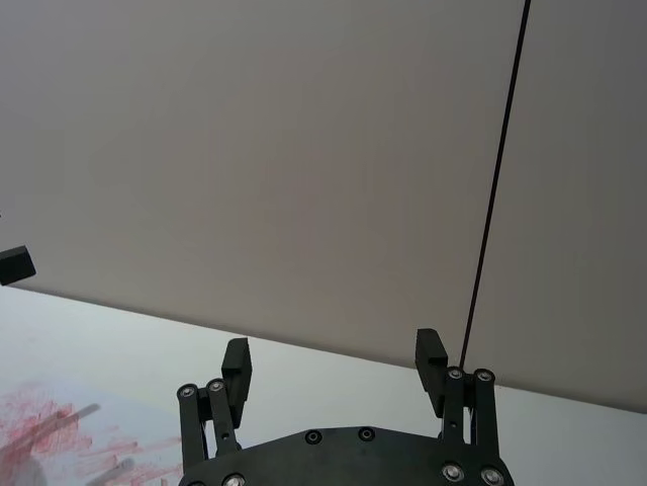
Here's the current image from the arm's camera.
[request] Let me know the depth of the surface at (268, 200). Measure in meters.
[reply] roughly 0.435 meters
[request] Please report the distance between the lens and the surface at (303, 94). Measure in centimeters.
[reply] roughly 37.8 centimeters
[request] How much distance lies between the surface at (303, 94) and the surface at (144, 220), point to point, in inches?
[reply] roughly 10.8 inches
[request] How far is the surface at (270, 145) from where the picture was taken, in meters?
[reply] roughly 0.409 meters
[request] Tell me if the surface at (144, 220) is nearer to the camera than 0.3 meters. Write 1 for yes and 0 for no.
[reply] 0
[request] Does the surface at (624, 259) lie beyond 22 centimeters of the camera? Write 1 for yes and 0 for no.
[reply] 1
